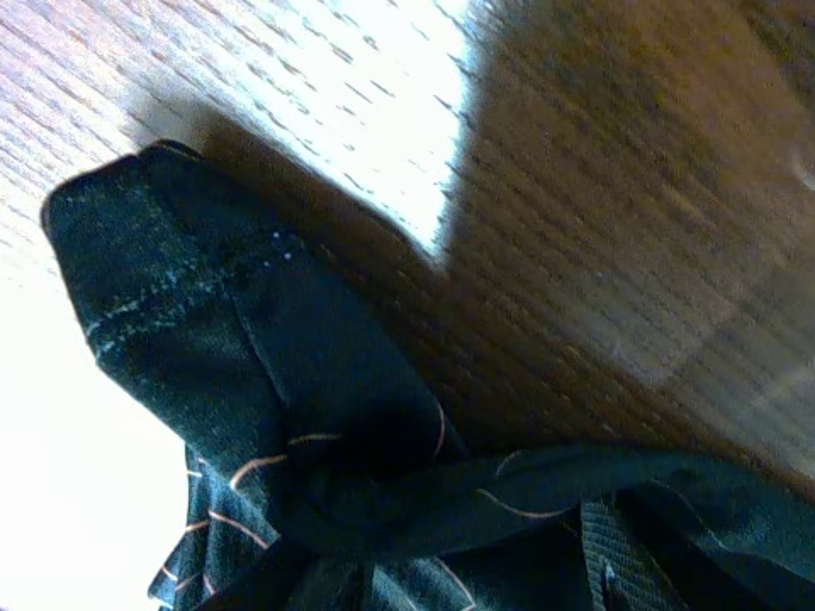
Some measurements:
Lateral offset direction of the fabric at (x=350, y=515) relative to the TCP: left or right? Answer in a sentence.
That's left.
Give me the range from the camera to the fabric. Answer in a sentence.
Its depth is about 7.7 cm.
